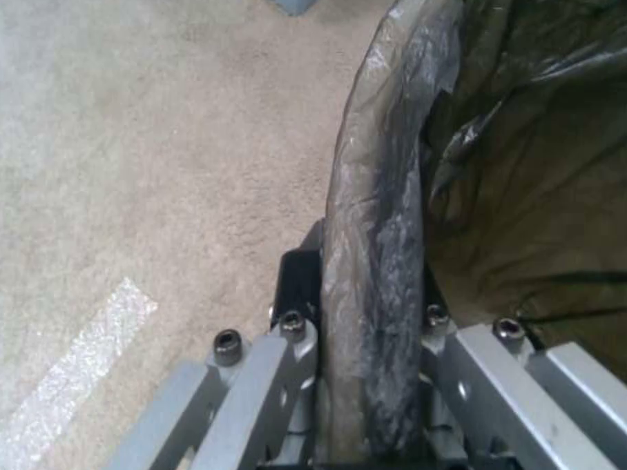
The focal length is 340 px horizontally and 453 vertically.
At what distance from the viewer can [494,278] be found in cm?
21.5

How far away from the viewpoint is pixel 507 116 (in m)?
0.18

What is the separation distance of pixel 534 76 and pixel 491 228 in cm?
7.4

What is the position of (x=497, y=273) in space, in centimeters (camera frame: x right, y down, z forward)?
(11.8, 1.9, 21.5)

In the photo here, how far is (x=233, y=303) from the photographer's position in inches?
13.55

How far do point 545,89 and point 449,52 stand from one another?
9.4 centimetres

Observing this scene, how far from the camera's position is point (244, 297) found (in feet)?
1.14

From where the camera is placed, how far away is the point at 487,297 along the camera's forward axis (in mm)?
216

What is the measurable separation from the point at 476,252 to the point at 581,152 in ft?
0.23

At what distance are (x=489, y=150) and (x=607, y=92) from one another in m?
0.06

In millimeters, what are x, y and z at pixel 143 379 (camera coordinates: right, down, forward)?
(-167, 107, 332)

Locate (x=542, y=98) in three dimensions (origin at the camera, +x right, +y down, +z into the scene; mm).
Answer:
(118, -53, 171)

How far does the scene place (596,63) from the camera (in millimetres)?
154

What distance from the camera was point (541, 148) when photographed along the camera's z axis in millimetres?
187

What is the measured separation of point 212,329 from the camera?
33.8 cm

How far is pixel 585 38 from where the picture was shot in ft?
0.49
